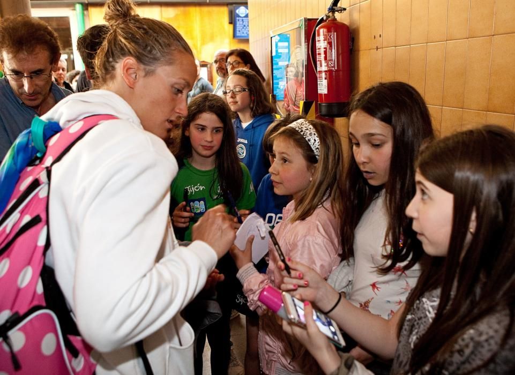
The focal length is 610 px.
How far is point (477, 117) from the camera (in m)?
1.58
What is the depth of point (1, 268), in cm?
102.0
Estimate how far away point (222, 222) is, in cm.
116.6
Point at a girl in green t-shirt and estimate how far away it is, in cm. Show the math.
Pixel: (207, 165)
Edges: (189, 239), (214, 95)
Size in the image = sqrt((214 - 189)^2 + (239 - 95)^2) = 146 px
Real size ≈ 46.2 cm
Distance from the camera = focal length * real size / size in the image = 610 * 46.2 / 146 = 193.0 cm
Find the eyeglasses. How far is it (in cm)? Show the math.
Pixel: (31, 76)
Edges: (6, 75), (51, 75)
Size in the image = 51 - 6 = 45 px
Real size ≈ 12.5 cm
Distance from the camera = focal length * real size / size in the image = 610 * 12.5 / 45 = 169.4 cm
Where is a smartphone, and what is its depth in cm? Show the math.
Pixel: (317, 317)
Edges: (282, 298), (344, 341)
Size in the image = sqrt((344 - 282)^2 + (341 - 298)^2) = 75 px
Real size ≈ 14.2 cm
Distance from the camera = focal length * real size / size in the image = 610 * 14.2 / 75 = 115.5 cm
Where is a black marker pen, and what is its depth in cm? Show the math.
Pixel: (280, 252)
Edges: (269, 230), (290, 275)
Size in the image = sqrt((290 - 269)^2 + (275 - 230)^2) = 50 px
Real size ≈ 10.3 cm
Distance from the camera = focal length * real size / size in the image = 610 * 10.3 / 50 = 125.7 cm
